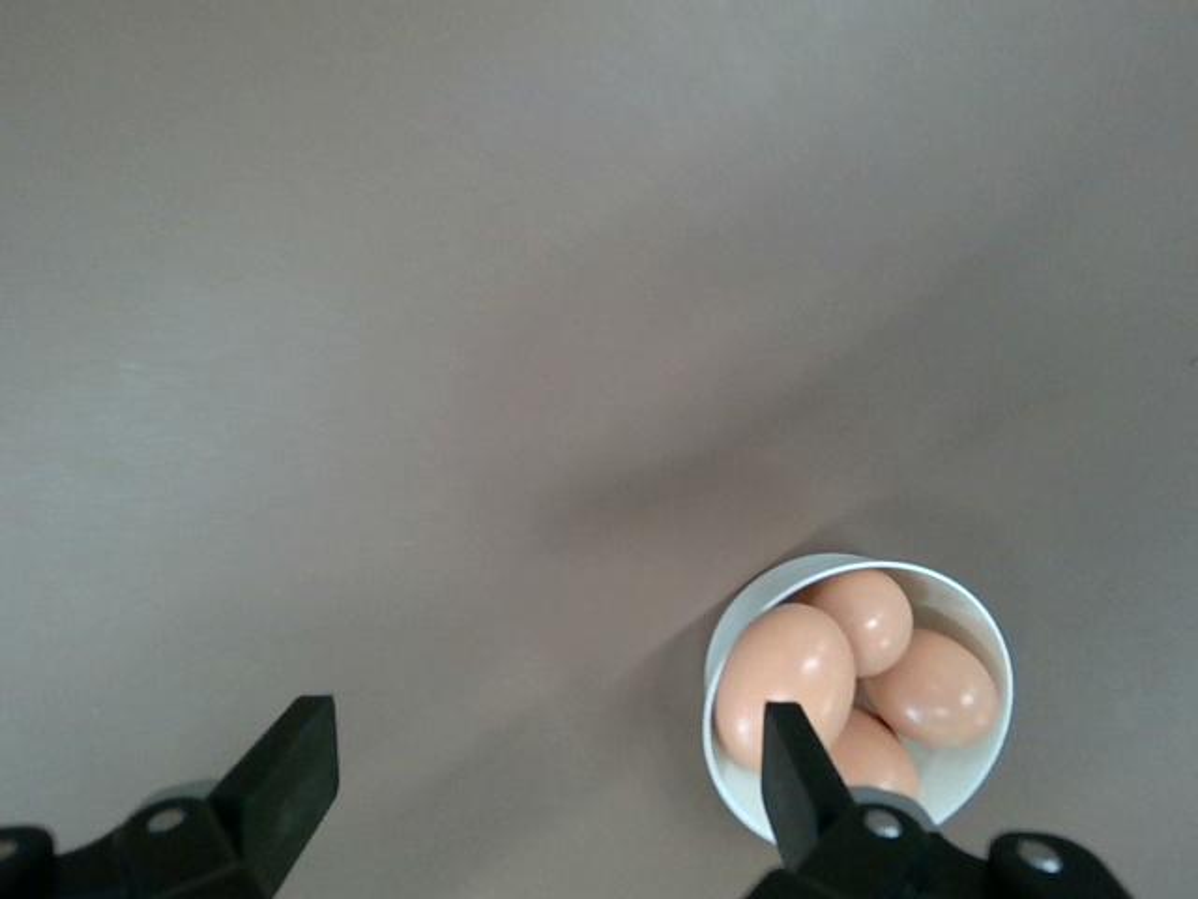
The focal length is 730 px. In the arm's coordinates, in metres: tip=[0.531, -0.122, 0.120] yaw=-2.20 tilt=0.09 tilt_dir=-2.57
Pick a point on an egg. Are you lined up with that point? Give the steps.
Egg: pixel (792, 656)
Where the gripper would land: (546, 558)
Error right in the image ≈ 0.080 m
Error up in the image ≈ -0.020 m
Image right, in the arm's axes = (cos(yaw), sin(yaw)) = (cos(-2.20), sin(-2.20)) = (-0.589, -0.808)
Image up, in the arm's axes = (-sin(yaw), cos(yaw)) = (0.808, -0.589)
Move = error right × image right + error up × image up = 0.080 × (-0.589, -0.808) + (-0.020) × (0.808, -0.589) = (-0.063, -0.053) m
New position = tip + move = (0.531, -0.122) + (-0.063, -0.053) = (0.468, -0.175) m
Length of the move = √((-0.063)² + (-0.053)²) = 0.082 m
Lined up (within 0.02 m)? 0.082 ≥ 0.02, so no
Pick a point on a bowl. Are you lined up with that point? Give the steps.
Bowl: pixel (946, 607)
Where the gripper would land: (546, 558)
Error right in the image ≈ 0.150 m
Error up in the image ≈ -0.017 m
Image right, in the arm's axes = (cos(yaw), sin(yaw)) = (cos(-2.20), sin(-2.20)) = (-0.589, -0.808)
Image up, in the arm's axes = (-sin(yaw), cos(yaw)) = (0.808, -0.589)
Move = error right × image right + error up × image up = 0.150 × (-0.589, -0.808) + (-0.017) × (0.808, -0.589) = (-0.102, -0.111) m
New position = tip + move = (0.531, -0.122) + (-0.102, -0.111) = (0.429, -0.233) m
Length of the move = √((-0.102)² + (-0.111)²) = 0.151 m
Lined up (within 0.02 m)? 0.151 ≥ 0.02, so no
